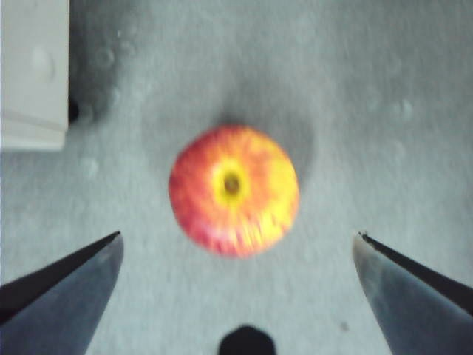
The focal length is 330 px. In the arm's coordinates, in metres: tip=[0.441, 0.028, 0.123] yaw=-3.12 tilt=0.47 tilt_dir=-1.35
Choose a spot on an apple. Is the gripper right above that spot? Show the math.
Apple: pixel (233, 191)
Spot straight below the gripper: (249, 231)
Error right in the image ≈ -0.009 m
Error up in the image ≈ 0.021 m
Image right, in the arm's axes = (cos(yaw), sin(yaw)) = (cos(-3.12), sin(-3.12)) = (-1.000, -0.022)
Image up, in the arm's axes = (-sin(yaw), cos(yaw)) = (0.022, -1.000)
Move = error right · image right + error up · image up = -0.009 · (-1.000, -0.022) + 0.021 · (0.022, -1.000) = (0.009, -0.021) m
Goal = tip + move = (0.441, 0.028) + (0.009, -0.021) = (0.450, 0.007) m
Length of the move = √(0.009² + (-0.021)²) = 0.023 m
Lined up (within 0.02 m)? 0.023 ≥ 0.02, so no
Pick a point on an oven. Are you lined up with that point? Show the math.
Oven: pixel (32, 73)
Spot straight below the gripper: (249, 231)
Error right in the image ≈ -0.114 m
Error up in the image ≈ 0.082 m
Image right, in the arm's axes = (cos(yaw), sin(yaw)) = (cos(-3.12), sin(-3.12)) = (-1.000, -0.022)
Image up, in the arm's axes = (-sin(yaw), cos(yaw)) = (0.022, -1.000)
Move = error right · image right + error up · image up = -0.114 · (-1.000, -0.022) + 0.082 · (0.022, -1.000) = (0.116, -0.079) m
Goal = tip + move = (0.441, 0.028) + (0.116, -0.079) = (0.557, -0.051) m
Length of the move = √(0.116² + (-0.079)²) = 0.140 m
Lined up (within 0.02 m)? 0.140 ≥ 0.02, so no
